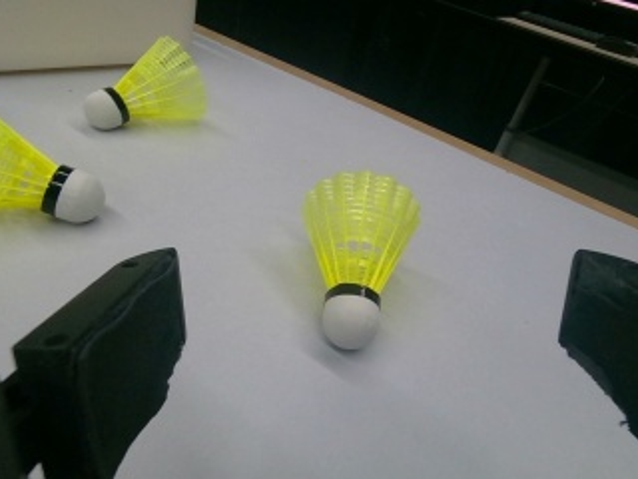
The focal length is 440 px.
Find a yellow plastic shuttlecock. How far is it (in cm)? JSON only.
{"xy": [359, 206], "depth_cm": 21.1}
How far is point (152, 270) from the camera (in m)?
0.081
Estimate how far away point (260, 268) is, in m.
0.232
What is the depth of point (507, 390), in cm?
20.5
